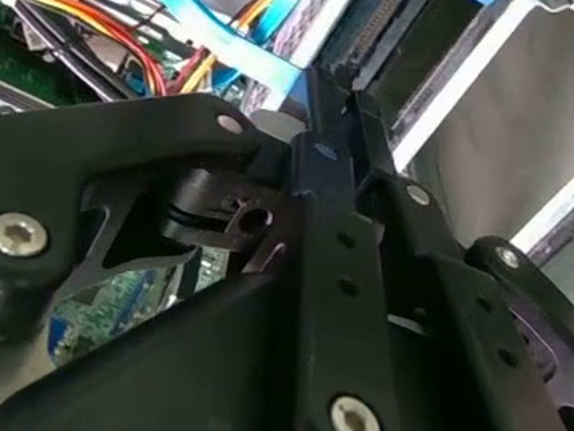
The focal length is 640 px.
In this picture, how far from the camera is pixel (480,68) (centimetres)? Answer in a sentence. The camera sees pixel (480,68) at a depth of 16.4 cm.
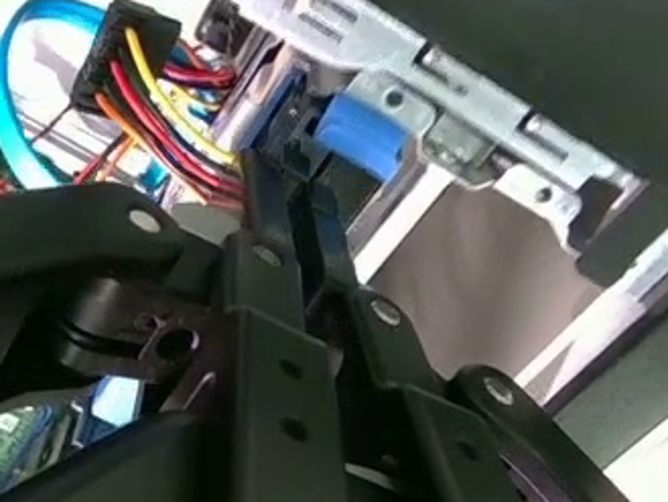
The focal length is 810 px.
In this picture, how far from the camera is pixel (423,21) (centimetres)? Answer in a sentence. The camera sees pixel (423,21) at a depth of 13.1 cm.
